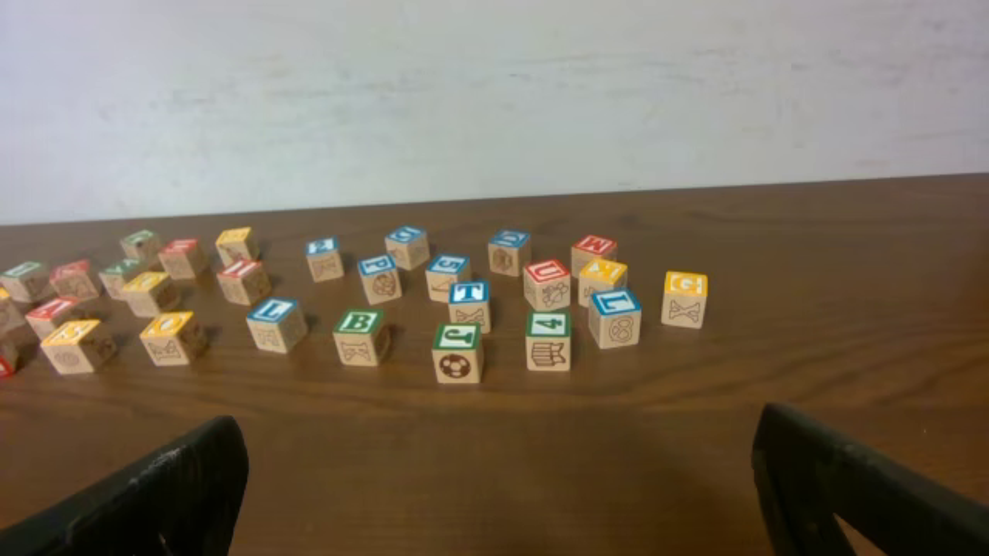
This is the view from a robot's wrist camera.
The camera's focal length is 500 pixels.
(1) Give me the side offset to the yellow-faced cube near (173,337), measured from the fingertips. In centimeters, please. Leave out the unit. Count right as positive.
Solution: -23.9
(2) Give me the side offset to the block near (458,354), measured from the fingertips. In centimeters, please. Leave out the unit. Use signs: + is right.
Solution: -2.2
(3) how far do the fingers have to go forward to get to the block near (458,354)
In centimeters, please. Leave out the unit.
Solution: 21.1
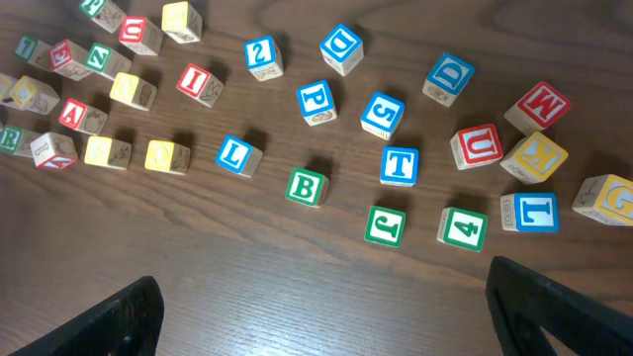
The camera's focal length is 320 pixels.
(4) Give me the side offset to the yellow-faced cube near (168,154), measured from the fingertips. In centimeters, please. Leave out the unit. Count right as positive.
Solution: -14.7
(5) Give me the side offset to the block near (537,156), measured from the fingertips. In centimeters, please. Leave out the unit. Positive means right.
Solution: 17.9
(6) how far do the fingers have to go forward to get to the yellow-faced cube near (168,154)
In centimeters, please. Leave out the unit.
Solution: 22.9
